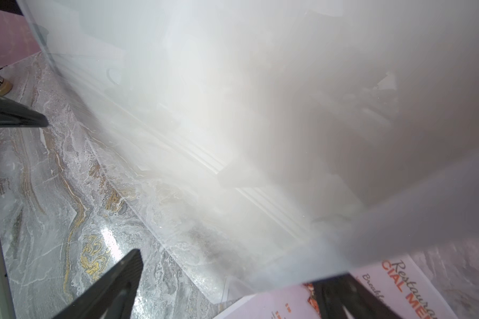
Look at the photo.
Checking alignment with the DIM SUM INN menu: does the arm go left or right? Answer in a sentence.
Compared with the jaws, the DIM SUM INN menu is off to the right.
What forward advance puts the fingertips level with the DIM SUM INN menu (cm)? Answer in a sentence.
The DIM SUM INN menu lies ahead of the gripper tips, along the gripper axis, by 8 cm.
